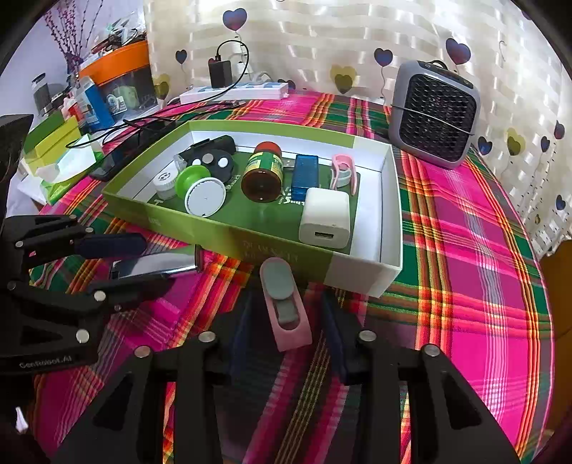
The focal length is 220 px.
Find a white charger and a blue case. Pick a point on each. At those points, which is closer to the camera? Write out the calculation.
White charger: at (324, 224), depth ~ 13.4 cm
Blue case: at (306, 174), depth ~ 17.6 cm
Depths: 13.4 < 17.6
Answer: white charger
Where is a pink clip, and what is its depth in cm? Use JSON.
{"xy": [296, 336], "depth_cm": 9.7}
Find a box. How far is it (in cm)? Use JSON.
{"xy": [237, 240], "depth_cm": 12.3}
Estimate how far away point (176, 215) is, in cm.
12.4
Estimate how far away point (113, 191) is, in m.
0.157
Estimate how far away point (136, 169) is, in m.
0.179
